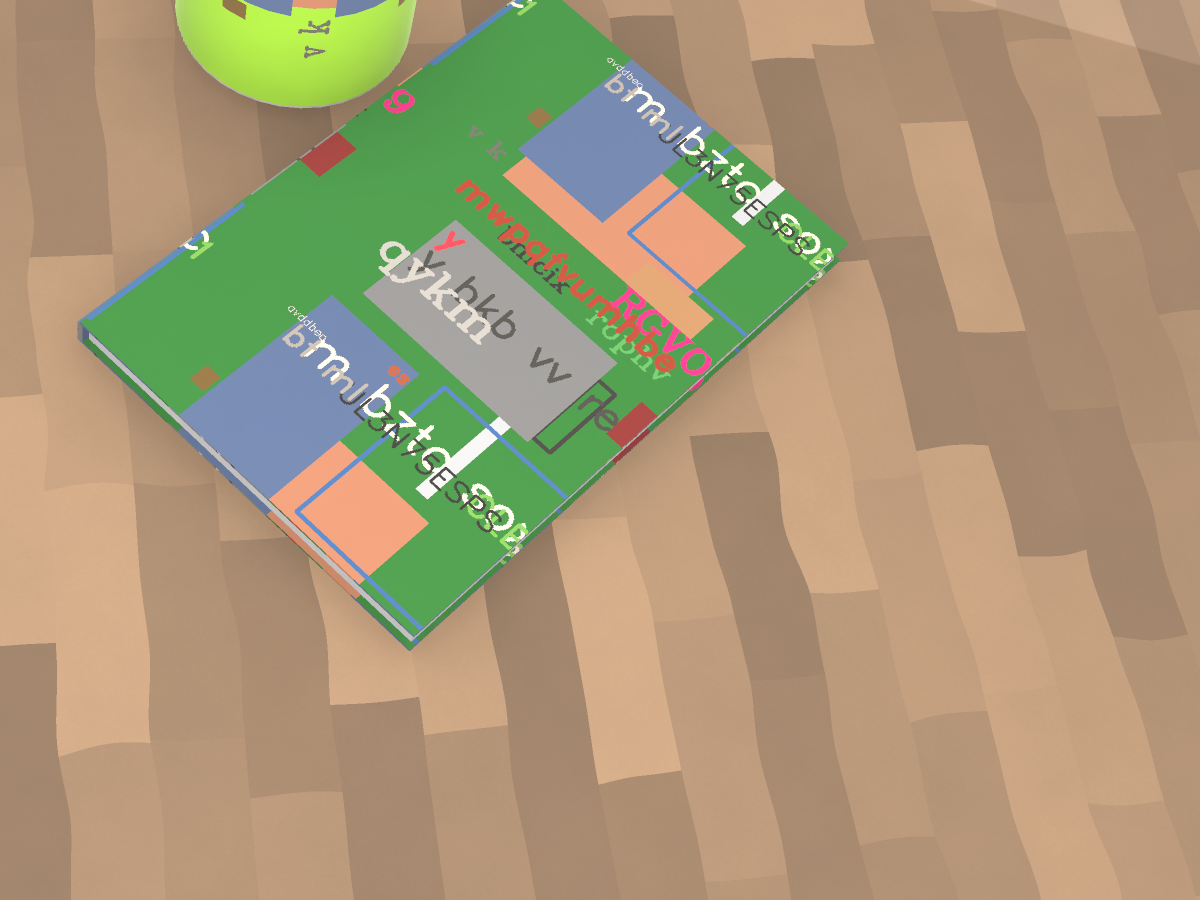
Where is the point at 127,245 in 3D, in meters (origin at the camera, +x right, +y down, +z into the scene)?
(-0.140, -0.060, 0.684)

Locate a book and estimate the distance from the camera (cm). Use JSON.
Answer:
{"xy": [463, 308], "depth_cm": 68.4}

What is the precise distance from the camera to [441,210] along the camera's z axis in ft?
2.29

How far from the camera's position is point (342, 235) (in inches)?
27.08

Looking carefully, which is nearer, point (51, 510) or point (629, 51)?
point (51, 510)

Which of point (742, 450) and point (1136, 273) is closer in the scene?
point (742, 450)

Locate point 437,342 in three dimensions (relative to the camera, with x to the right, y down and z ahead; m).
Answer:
(-0.048, -0.031, 0.677)

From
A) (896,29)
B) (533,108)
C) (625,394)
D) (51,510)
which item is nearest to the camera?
(51,510)

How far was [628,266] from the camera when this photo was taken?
0.70 m

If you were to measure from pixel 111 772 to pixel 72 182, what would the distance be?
18.7 cm

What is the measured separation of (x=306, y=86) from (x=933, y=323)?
0.683 ft

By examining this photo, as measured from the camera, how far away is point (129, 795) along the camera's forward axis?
1.985ft

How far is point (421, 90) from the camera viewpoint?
719mm

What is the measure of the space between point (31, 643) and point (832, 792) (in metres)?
0.22

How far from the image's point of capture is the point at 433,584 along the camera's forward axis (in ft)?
2.10

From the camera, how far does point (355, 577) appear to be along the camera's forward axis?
636mm

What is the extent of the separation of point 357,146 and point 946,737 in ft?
0.82

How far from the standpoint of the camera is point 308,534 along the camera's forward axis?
0.64 metres
